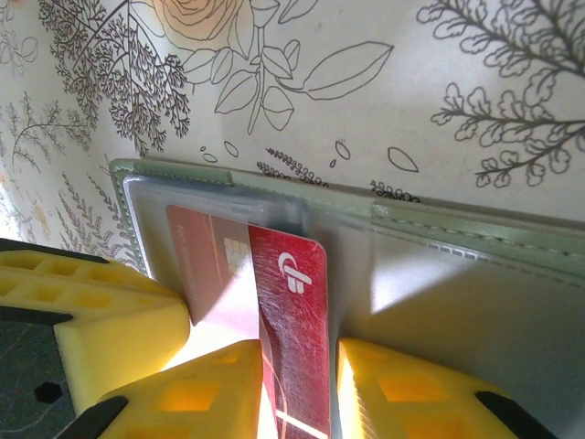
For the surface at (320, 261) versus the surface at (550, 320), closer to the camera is the surface at (550, 320).
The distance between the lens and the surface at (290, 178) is 8.8 cm.
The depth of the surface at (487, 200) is 6.3 cm.
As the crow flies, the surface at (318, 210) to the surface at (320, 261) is 1.1 cm.
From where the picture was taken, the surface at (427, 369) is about 7.1 cm away.
